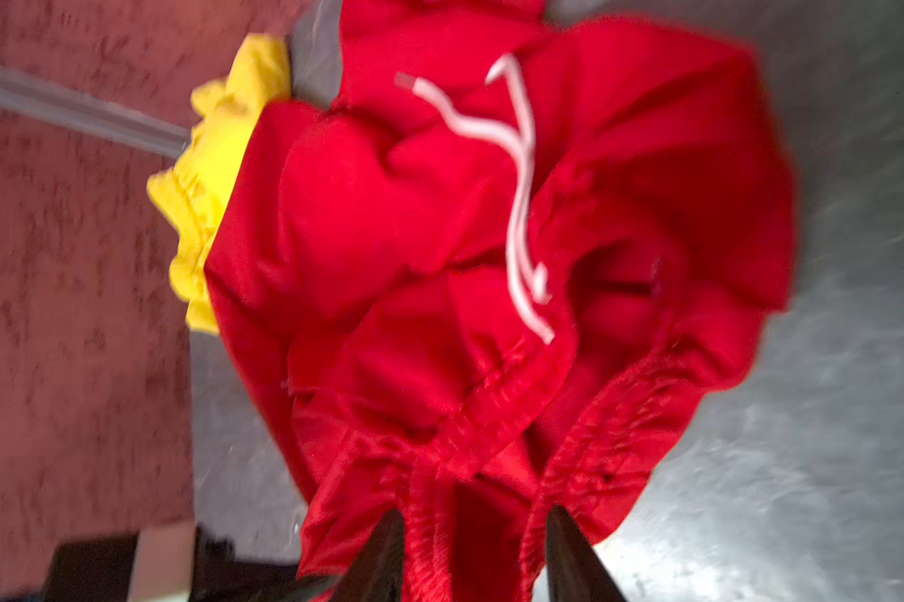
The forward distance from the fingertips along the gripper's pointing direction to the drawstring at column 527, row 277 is 13 cm.
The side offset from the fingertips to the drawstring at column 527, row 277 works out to 4 cm to the right.
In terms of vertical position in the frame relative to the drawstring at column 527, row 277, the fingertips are further down.
